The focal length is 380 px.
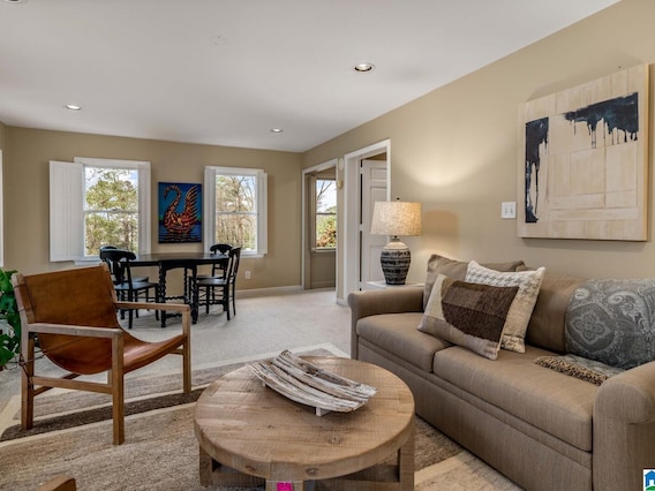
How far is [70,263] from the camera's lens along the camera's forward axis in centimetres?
528

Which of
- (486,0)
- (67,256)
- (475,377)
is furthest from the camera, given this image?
(67,256)

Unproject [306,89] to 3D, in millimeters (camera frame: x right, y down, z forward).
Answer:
(-200, -1477, 3609)

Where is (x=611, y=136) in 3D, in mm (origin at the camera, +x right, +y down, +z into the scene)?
(1626, -623, 2171)

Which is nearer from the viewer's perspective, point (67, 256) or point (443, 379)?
point (443, 379)

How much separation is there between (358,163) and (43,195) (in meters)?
4.23

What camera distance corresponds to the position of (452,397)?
1920 millimetres

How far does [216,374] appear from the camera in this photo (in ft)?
9.46

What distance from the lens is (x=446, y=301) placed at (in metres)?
2.16

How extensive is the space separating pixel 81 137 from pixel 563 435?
6.14 meters

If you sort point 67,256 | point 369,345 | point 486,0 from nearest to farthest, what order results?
point 486,0 → point 369,345 → point 67,256

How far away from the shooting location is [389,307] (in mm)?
2810

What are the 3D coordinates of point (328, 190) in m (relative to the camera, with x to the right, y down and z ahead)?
(0.01, -0.99, 6.88)

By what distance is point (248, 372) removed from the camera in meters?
1.78

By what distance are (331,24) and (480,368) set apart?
221 centimetres

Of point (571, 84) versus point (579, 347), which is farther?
point (571, 84)

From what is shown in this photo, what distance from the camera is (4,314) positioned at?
2.49 m

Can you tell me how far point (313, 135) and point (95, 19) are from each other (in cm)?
326

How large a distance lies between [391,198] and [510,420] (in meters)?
2.92

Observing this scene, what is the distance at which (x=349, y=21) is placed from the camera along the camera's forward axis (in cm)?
241

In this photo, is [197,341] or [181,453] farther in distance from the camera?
[197,341]

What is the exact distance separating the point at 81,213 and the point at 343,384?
5.12 metres

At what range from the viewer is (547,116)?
99.0 inches
